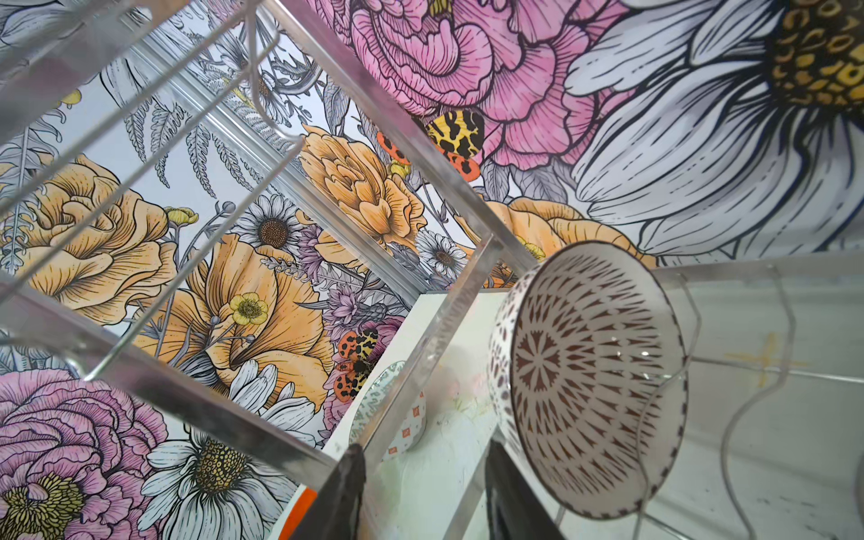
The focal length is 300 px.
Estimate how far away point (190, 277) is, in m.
0.528
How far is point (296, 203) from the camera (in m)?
0.605
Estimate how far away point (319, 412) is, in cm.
61.8
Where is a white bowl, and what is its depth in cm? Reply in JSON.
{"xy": [586, 332], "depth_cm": 18.4}
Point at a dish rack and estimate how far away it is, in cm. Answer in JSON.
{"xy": [82, 349], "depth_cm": 10.6}
